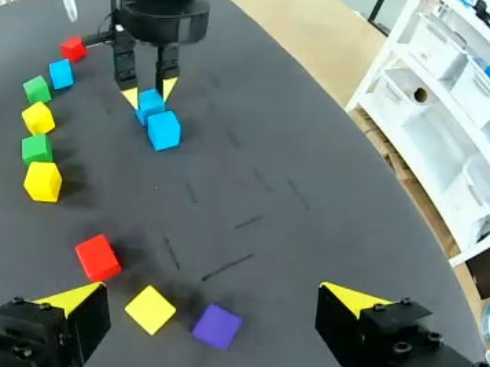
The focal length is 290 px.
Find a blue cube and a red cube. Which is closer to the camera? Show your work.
Blue cube: pixel (164, 126), depth: about 31.3 cm
Red cube: pixel (96, 256), depth: about 22.5 cm
Depths: 22.5 < 31.3
Closer: red cube
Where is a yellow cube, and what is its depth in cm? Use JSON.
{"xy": [148, 308], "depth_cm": 21.2}
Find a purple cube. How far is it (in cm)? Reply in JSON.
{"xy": [218, 325], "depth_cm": 21.5}
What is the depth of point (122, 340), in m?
0.219
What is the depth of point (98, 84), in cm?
37.3
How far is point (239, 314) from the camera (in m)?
0.252
